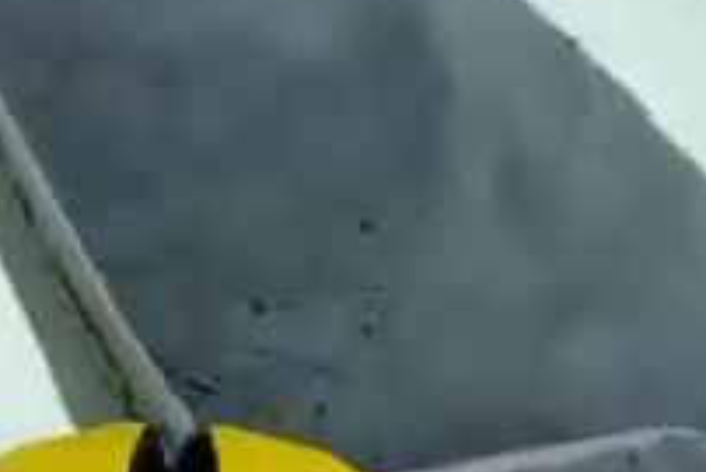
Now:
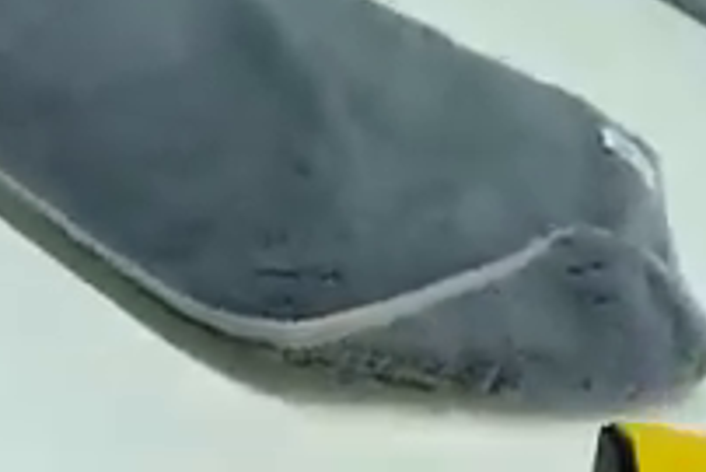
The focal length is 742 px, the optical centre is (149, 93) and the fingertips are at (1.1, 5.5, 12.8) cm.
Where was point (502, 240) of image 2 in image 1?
[588, 413]
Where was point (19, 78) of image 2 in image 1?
[74, 8]
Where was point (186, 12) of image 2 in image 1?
out of view
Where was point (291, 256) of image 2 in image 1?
[283, 330]
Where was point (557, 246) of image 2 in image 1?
[659, 448]
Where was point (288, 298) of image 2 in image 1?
[245, 379]
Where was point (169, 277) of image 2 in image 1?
[112, 295]
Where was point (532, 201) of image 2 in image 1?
[657, 362]
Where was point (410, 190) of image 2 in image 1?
[498, 300]
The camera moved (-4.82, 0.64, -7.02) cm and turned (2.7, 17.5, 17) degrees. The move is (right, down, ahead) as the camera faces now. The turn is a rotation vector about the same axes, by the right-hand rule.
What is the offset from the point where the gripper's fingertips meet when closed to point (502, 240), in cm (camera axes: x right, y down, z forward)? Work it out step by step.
In image 1: (588, 413)
Lens distortion: too large to triangulate
Depth by eye ≈ 26.1 cm
Right of the camera ≈ 13.7 cm
Down from the camera ≈ 5.7 cm
Offset = (right, down, depth) - fingertips = (13.7, 5.7, 26.1) - (1.1, 5.5, 12.8) = (12.6, 0.2, 13.3) cm
Is that point where the fingertips would close? no
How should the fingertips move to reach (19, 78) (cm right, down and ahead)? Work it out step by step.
In image 1: (74, 8)
Lens distortion: small
Without the rotation = (74, 8) rotated by (-2.7, -17.5, -17) degrees = (-185, 100)
Disparity in x = -185 - 19 = -204 px
Pixels from centre = -185 - 149 = -334 px
Depth = (focal length · move right - pixels from centre · move ahead) / disparity = (742 · (-4.82) - (-334) · (-7.02)) / (-204) = (-3576.44 - 2344.68) / (-204) = -5921.12 / (-204) = 29.0 cm
Right of the camera = (x - centre x) · depth / focal length = (19 - 149) · 29.0 / 742 = -5.1 cm
Down from the camera = (y - centre y) · depth / focal length = (78 - 93) · 29.0 / 742 = -0.6 cm
Offset = (right, down, depth) - fingertips = (-5.1, -0.6, 29.0) - (1.1, 5.5, 12.8) = (-6.2, -6.1, 16.2) cm
Is that point where the fingertips would close? no
